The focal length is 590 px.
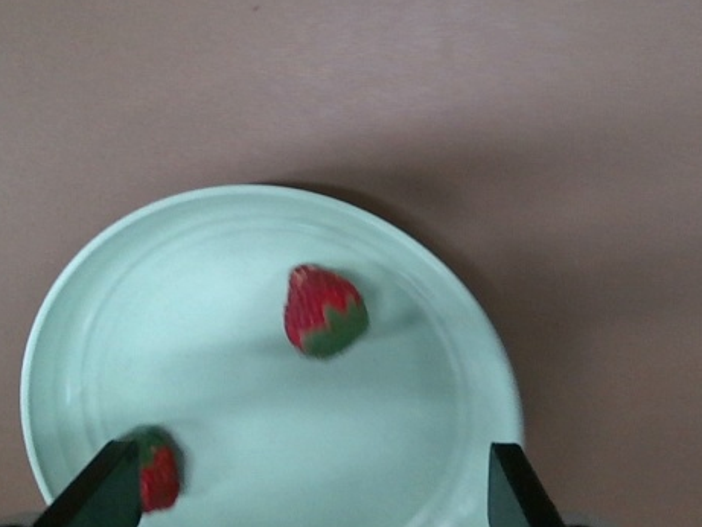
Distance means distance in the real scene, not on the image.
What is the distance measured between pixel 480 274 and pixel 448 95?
0.227 feet

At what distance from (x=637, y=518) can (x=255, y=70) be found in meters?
0.24

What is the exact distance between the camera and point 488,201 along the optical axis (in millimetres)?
221

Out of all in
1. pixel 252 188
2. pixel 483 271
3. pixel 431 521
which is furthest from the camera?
pixel 431 521

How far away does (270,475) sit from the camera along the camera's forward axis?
0.26 metres

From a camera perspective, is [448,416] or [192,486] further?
[192,486]

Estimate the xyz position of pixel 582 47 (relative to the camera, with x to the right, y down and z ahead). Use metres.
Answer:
(0.082, -0.076, 0.204)

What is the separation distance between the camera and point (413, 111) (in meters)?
0.22

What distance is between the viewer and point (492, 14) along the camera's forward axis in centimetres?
20.4

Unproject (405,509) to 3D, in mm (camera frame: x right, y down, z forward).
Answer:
(23, 103, 253)

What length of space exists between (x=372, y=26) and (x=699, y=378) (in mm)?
184

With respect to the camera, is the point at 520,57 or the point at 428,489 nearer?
the point at 520,57

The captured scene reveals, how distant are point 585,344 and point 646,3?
12.7cm

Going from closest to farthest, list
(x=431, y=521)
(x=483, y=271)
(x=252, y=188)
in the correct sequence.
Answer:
(x=252, y=188), (x=483, y=271), (x=431, y=521)

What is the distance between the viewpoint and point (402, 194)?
8.82 inches

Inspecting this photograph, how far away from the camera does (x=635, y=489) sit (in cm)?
24.4

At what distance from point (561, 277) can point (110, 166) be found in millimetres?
182

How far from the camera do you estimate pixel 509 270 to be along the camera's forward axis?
0.745 ft

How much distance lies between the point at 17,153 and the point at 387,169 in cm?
15.0

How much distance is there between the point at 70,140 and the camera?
0.23 meters

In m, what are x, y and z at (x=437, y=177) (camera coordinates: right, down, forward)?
(0.033, -0.033, 0.221)

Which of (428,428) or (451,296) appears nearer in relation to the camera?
(451,296)

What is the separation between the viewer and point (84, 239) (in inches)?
9.56
